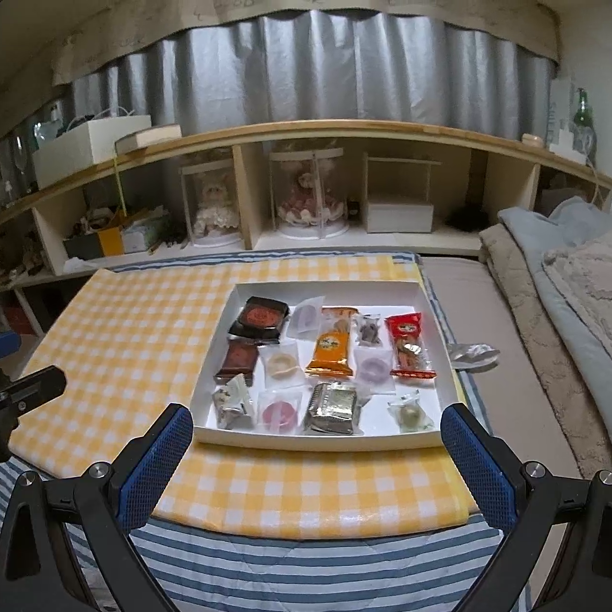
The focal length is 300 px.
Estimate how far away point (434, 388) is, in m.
0.375
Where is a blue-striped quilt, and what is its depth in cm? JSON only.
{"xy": [321, 564], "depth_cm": 21.5}
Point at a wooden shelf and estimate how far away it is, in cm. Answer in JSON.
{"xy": [321, 131], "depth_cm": 50.4}
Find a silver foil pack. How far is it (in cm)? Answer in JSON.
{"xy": [335, 408], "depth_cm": 32.6}
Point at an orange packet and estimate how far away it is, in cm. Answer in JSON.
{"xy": [331, 347], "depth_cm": 40.5}
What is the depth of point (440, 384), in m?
0.364
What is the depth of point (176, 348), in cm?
44.6
